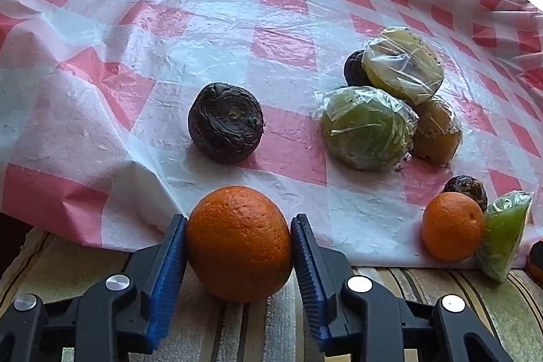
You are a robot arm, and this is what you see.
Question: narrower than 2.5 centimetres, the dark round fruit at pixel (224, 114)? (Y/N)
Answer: N

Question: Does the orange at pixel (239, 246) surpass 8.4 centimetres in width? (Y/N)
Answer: N

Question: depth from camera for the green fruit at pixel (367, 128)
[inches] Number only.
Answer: 6.8

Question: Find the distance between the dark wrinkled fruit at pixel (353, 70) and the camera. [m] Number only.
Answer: 0.224

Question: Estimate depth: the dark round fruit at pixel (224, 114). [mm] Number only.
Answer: 160

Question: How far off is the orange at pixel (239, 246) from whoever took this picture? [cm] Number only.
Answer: 10.2

